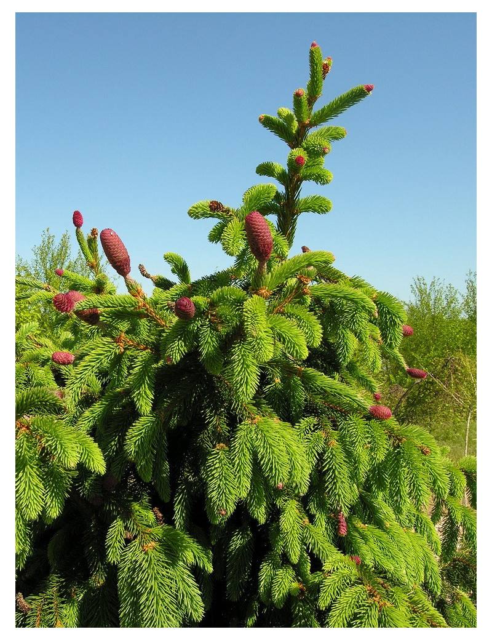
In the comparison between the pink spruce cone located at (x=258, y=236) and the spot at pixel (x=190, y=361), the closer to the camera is the pink spruce cone located at (x=258, y=236).
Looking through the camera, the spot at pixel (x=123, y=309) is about 66.1 cm away.
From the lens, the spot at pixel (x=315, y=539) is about 73.3 cm away.
